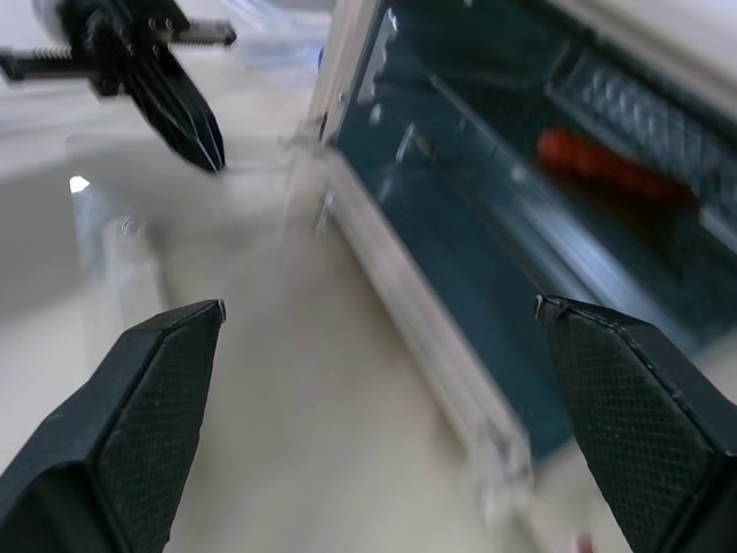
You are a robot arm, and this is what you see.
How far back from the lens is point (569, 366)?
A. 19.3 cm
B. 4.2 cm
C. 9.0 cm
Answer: C
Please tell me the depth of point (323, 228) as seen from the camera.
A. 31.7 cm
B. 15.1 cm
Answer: A
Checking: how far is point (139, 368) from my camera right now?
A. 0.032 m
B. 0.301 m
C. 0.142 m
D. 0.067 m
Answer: D
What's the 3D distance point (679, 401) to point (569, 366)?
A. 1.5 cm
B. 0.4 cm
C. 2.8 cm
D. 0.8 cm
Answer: C
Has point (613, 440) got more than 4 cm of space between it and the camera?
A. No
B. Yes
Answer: B
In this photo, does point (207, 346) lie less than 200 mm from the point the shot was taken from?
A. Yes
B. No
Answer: A
